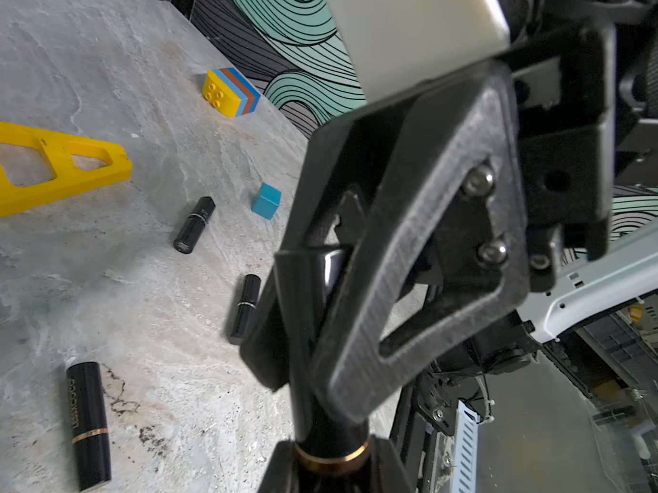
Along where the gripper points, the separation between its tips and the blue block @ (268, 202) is 373 mm.
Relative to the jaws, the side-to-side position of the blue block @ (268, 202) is 90 mm left.
